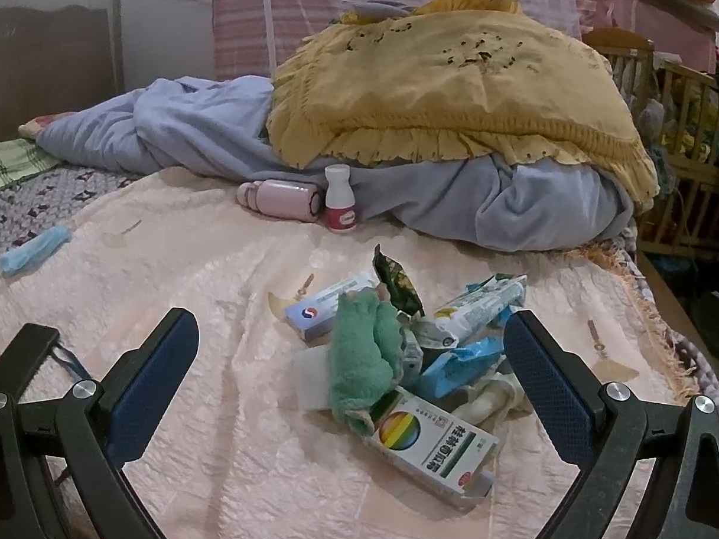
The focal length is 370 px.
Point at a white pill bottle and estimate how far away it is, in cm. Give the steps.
Position in the image: (340, 207)
Endpoints: (340, 164), (340, 231)
Size in pixels = 231 - 164 = 67 px
Actual size ≈ 10.9 cm
Depth = focal length * actual size / size in pixels = 370 * 10.9 / 67 = 60.2 cm
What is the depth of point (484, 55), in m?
0.518
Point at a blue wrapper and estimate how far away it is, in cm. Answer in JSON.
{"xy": [460, 363], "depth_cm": 28.9}
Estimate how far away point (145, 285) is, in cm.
45.2
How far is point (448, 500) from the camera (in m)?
0.206
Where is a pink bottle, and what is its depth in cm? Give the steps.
Position in the image: (280, 198)
Endpoints: (277, 218), (281, 180)
Size in pixels = sqrt((281 - 277)^2 + (218 - 180)^2) = 38 px
Actual size ≈ 6.6 cm
Depth = focal length * actual size / size in pixels = 370 * 6.6 / 38 = 64.3 cm
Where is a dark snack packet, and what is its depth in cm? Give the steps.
Position in the image: (398, 281)
Endpoints: (376, 246), (414, 316)
Size in pixels = sqrt((414 - 376)^2 + (316 - 246)^2) = 80 px
Actual size ≈ 8.1 cm
Depth = focal length * actual size / size in pixels = 370 * 8.1 / 80 = 37.5 cm
